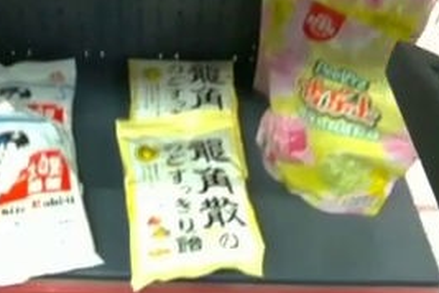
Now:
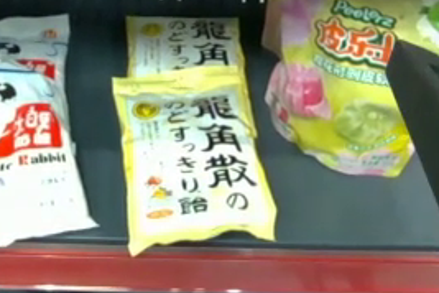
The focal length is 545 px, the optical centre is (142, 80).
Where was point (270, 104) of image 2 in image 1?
[260, 146]
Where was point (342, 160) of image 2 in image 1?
[325, 200]
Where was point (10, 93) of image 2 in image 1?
[24, 140]
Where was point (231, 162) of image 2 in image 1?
[223, 203]
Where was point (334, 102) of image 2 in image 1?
[316, 151]
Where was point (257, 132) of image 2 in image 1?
[248, 173]
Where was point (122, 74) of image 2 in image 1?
[125, 117]
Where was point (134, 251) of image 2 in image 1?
[136, 286]
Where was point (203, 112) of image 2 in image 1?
[198, 156]
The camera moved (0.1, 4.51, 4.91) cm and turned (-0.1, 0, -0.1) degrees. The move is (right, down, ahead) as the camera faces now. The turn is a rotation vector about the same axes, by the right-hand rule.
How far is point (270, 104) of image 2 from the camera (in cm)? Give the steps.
Same point in image 1: (260, 146)
Lens distortion: small
With the camera's turn undone = (260, 146) rotated by (0.1, 0, 0.1) degrees = (260, 145)
Shift in y = 145 - 104 = 41 px
Pixels from centre = 145 - 80 = 65 px
Depth = (focal length * move down - pixels from centre * move ahead) / shift = (545 * 4.51 - 65 * 4.91) / 41 = (2457.95 - 319.15) / 41 = 2138.8 / 41 = 52.2 cm
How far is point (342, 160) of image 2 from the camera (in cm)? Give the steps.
Same point in image 1: (325, 200)
Lens distortion: small
With the camera's turn undone = (325, 200) rotated by (0.1, 0, 0.1) degrees = (325, 199)
Shift in y = 199 - 160 = 39 px
Pixels from centre = 199 - 80 = 119 px
Depth = (focal length * move down - pixels from centre * move ahead) / shift = (545 * 4.51 - 119 * 4.91) / 39 = (2457.95 - 584.29) / 39 = 1873.66 / 39 = 48.0 cm
